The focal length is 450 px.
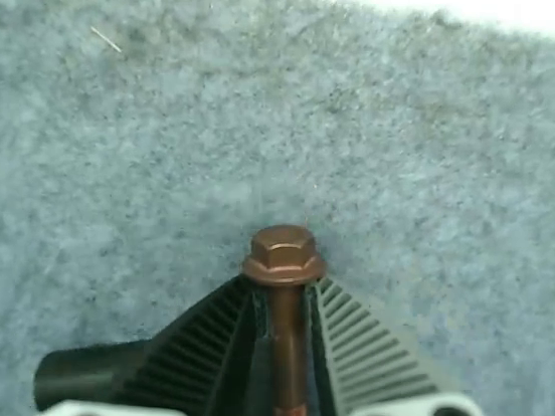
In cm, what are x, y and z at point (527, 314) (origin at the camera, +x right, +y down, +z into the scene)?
(7.1, 3.0, 12.8)

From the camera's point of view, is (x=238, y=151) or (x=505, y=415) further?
(x=505, y=415)

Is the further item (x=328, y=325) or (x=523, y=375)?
(x=523, y=375)

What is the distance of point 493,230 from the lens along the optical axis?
12.2 cm

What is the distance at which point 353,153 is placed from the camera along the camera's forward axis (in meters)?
0.12

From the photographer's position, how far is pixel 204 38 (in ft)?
0.36

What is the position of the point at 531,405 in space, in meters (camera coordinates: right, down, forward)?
(0.077, 0.060, 0.135)

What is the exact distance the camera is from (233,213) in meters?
0.12

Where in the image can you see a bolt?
(285, 256)

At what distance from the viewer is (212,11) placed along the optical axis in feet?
0.35

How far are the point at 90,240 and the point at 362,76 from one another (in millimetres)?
81

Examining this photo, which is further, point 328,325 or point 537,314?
point 537,314

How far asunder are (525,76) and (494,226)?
39 millimetres

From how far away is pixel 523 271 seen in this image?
12.5 centimetres

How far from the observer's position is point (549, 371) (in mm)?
133

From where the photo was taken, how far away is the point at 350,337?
3.74 inches

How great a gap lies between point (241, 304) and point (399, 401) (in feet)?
0.15

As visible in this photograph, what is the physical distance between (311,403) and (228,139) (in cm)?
7.8
